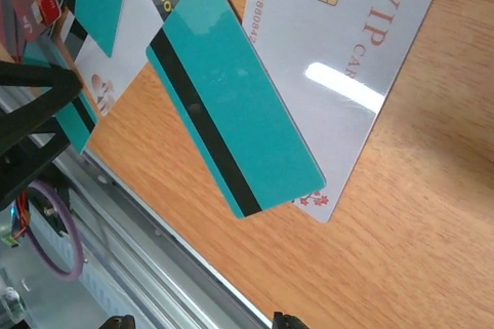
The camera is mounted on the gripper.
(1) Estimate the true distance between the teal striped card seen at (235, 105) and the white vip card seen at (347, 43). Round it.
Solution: 2 inches
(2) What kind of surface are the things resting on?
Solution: A light wood-grain surface
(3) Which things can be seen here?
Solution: There are teal cards with black stripes, white cards, a metal rail, black machine parts and a purple cable.
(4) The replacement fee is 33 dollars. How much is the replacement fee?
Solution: The replacement fee is 33 dollars.
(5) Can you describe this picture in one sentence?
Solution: Several teal and white plastic cards lie on a wood-grain surface, beside a metal rail and some wiring.
